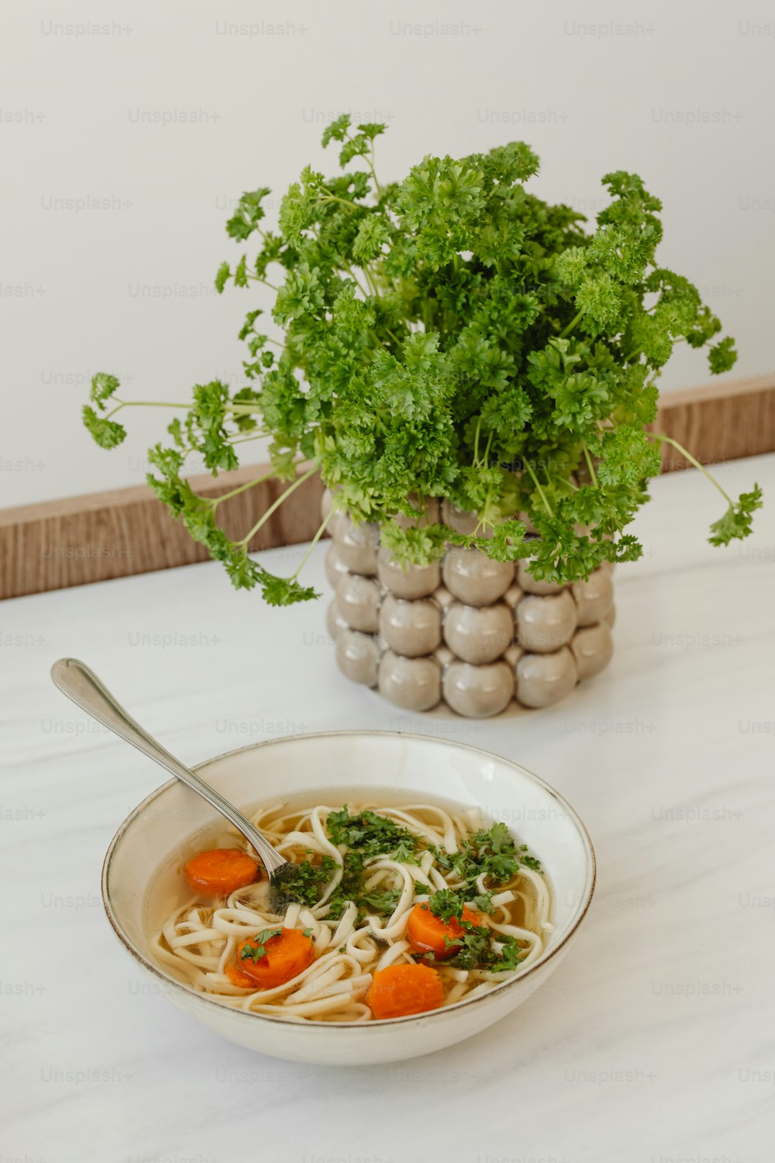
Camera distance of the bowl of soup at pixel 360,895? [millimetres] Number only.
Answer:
715
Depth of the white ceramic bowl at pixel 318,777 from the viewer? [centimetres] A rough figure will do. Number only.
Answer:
76
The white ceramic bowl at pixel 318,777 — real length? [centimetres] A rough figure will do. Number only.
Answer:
19
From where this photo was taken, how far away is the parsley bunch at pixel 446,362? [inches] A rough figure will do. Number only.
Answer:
28
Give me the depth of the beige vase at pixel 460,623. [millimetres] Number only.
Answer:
814
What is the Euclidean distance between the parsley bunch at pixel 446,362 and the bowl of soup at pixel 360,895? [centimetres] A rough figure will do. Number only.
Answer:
21
